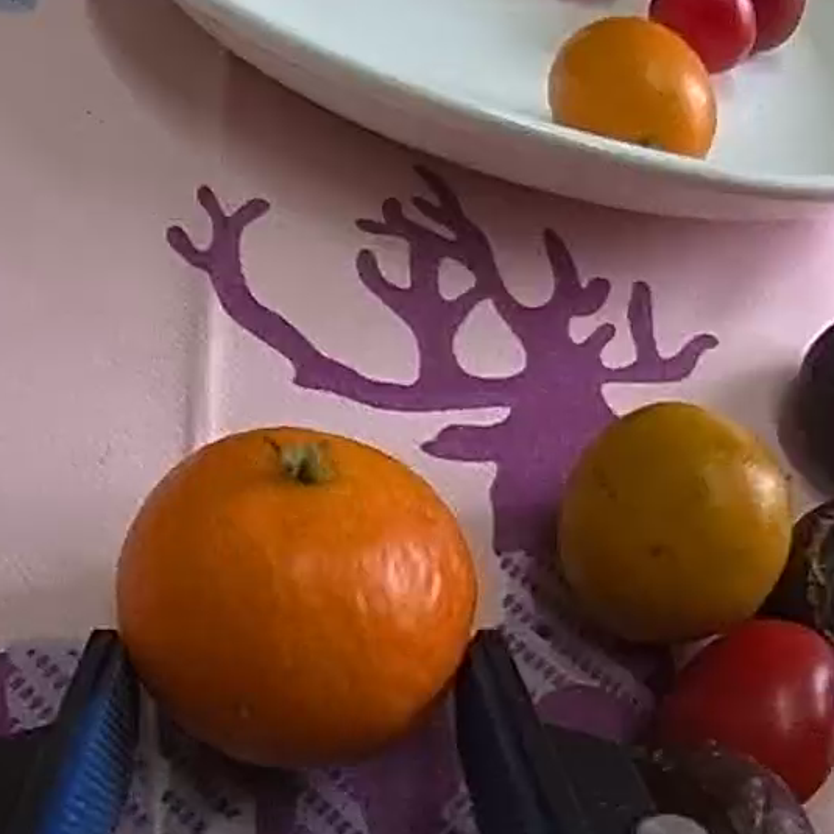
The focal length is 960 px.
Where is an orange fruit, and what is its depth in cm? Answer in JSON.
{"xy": [293, 574], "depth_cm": 10.2}
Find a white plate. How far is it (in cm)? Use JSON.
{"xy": [424, 39], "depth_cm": 22.7}
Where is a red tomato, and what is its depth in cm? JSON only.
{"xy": [761, 692], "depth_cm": 11.7}
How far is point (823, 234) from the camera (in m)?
0.21
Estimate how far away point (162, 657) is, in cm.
10.7
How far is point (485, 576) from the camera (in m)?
0.15
